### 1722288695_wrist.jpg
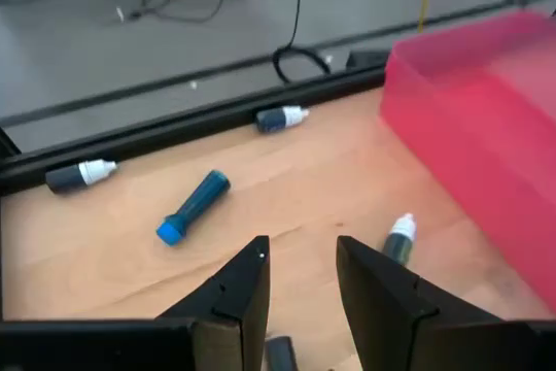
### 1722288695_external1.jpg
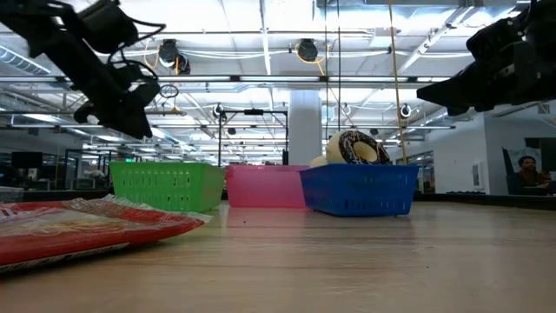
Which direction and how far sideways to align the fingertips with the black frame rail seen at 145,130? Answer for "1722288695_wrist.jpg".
Left 119 mm.

